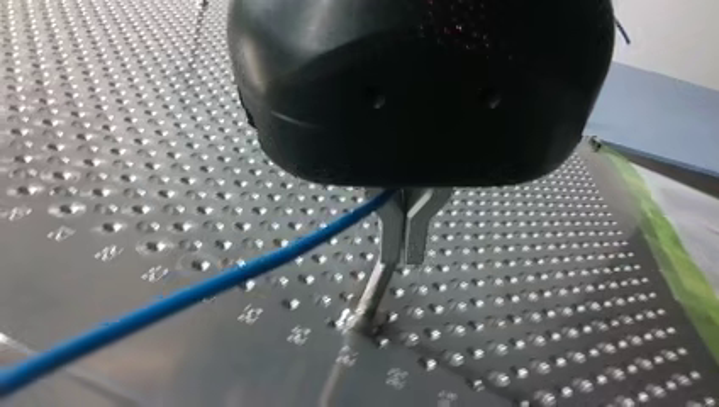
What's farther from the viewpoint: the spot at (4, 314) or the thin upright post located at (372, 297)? The thin upright post located at (372, 297)
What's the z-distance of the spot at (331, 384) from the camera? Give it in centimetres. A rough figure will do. 18 centimetres
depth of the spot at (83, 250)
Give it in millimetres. 196 millimetres
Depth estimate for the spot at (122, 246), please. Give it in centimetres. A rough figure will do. 21 centimetres
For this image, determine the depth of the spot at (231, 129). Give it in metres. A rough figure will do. 0.35 metres
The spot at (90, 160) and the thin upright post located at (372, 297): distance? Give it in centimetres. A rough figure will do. 16 centimetres
